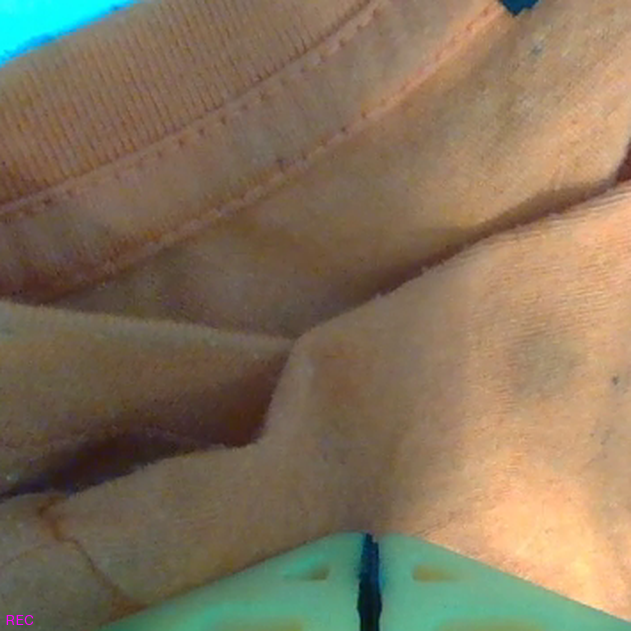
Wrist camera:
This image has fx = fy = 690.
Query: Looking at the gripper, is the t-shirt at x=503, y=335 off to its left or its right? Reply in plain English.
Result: Pretty sure it's right.
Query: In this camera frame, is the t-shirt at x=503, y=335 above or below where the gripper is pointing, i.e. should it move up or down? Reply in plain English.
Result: Needs to go up.
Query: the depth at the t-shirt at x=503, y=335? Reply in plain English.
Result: It's roughly 9.1 cm from the lens.
